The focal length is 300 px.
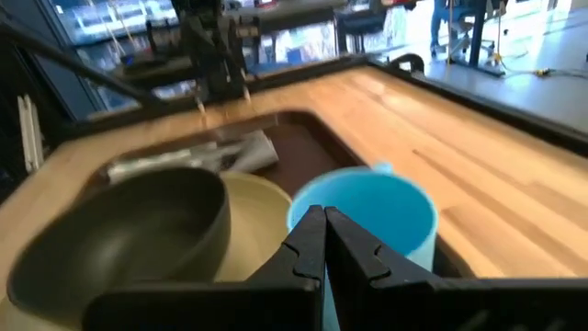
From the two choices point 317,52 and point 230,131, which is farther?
point 317,52

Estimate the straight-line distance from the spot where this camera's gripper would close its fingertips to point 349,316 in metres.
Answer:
0.040

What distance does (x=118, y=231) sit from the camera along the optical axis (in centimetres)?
27.1

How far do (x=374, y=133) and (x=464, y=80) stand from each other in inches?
109.24

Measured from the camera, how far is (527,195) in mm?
291

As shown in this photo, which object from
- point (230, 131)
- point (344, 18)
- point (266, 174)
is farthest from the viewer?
point (344, 18)

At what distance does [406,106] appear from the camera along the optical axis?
51.4 centimetres

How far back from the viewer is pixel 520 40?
3.348 m

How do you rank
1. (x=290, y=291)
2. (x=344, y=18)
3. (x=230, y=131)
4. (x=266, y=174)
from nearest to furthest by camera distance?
(x=290, y=291) → (x=266, y=174) → (x=230, y=131) → (x=344, y=18)

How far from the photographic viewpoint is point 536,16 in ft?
11.886

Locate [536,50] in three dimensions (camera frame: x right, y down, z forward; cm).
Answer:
(242.5, -119.3, 303.5)

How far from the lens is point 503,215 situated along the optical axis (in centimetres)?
27.5

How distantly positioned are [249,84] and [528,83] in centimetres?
269.3

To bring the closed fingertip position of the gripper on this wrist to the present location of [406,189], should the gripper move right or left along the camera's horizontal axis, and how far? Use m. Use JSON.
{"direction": "right", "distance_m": 0.058}

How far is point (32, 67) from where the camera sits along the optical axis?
0.585 meters

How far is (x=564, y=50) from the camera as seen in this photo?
2.904 metres

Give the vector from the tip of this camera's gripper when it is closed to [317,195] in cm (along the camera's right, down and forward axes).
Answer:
(0.2, 0.1, 9.8)

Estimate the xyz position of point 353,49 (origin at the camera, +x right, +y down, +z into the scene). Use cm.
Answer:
(60.6, -130.6, 332.2)

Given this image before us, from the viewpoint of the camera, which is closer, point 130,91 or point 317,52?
point 130,91

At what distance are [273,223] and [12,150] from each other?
2.245 ft

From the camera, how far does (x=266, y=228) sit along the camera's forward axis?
0.297 meters

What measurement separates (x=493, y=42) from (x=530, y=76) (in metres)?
0.866

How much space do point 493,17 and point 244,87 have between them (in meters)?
3.294

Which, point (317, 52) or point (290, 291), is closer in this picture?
point (290, 291)

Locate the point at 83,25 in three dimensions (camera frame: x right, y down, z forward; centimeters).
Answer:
(-219.2, -144.0, 301.9)

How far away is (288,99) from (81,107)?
2743 mm

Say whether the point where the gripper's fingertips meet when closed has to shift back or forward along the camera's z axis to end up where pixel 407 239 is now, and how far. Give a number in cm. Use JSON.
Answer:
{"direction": "forward", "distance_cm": 7.2}
